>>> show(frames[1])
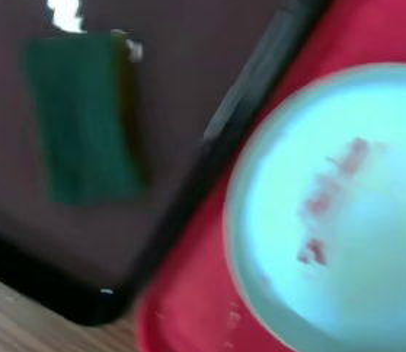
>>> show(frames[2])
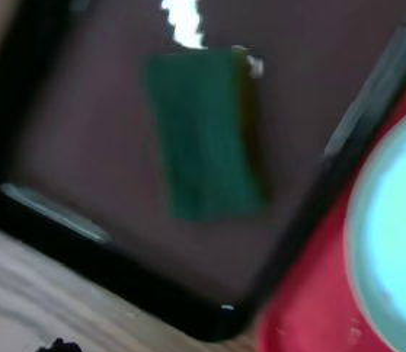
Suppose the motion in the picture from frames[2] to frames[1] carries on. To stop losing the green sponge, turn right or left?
left
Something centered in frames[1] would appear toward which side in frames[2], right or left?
right
